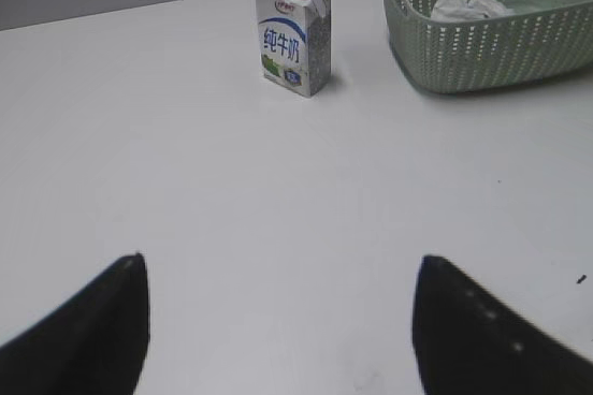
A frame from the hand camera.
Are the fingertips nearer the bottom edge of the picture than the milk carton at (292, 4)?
Yes.
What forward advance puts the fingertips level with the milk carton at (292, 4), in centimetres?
Approx. 37 cm.
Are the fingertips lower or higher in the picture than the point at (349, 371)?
In the picture, the fingertips appear higher than the point at (349, 371).
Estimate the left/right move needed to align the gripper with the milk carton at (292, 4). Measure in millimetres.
Approximately 17 mm right.
